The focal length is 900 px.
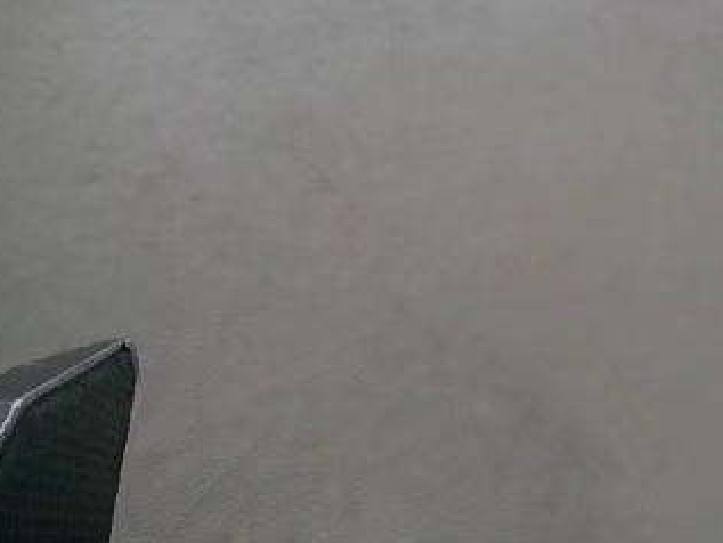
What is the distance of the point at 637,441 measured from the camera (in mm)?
151

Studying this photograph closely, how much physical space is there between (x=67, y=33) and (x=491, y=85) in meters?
0.09

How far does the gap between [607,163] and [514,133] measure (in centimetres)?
2.1

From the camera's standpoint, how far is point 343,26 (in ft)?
0.66

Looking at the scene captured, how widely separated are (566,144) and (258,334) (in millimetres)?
85

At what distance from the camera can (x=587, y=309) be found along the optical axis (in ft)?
0.55

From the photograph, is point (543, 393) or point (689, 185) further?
point (689, 185)

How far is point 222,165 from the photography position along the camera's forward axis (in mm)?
169

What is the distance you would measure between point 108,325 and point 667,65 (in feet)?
0.50

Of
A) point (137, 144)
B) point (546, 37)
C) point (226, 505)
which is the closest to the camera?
point (226, 505)

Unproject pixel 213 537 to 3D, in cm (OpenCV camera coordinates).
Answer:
(-2.1, 3.8, 12.7)

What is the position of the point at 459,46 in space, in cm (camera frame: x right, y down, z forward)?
(2.2, -5.1, 20.5)

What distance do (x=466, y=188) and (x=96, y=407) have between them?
107 mm

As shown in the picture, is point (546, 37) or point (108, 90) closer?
point (108, 90)

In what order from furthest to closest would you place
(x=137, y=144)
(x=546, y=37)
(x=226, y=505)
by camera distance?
(x=546, y=37), (x=137, y=144), (x=226, y=505)

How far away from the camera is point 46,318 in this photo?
142 millimetres

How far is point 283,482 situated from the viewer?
0.440ft

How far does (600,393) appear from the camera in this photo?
6.12 inches

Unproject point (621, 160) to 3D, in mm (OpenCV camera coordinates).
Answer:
(56, -24, 195)

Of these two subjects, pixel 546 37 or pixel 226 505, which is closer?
pixel 226 505

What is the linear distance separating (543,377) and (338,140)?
0.06 m

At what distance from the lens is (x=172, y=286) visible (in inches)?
5.92

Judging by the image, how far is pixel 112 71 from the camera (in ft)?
0.58
